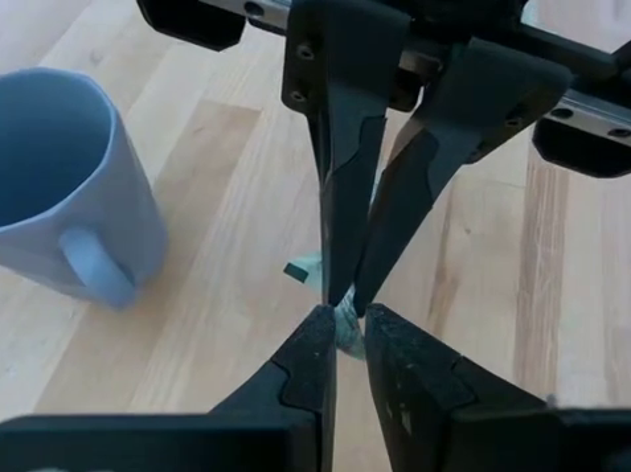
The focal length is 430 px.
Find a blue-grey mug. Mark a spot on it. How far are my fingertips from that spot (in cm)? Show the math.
Where the fingertips would meet: pixel (347, 317), depth: about 11.0 cm
Blue-grey mug: pixel (23, 184), depth: about 21.3 cm
Ahead = object depth - fingertip depth = 21.3 - 11.0 = 10.3 cm
Right of the fingertips: about -15.3 cm
Down from the fingertips: about -4.8 cm
Distance = sqrt(ahead^2 + right^2 + down^2) = sqrt(10.3^2 + (-15.3)^2 + (-4.8)^2) = 19.1 cm
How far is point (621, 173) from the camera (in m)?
0.155
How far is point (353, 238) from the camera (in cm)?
11.6
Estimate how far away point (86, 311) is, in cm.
24.3
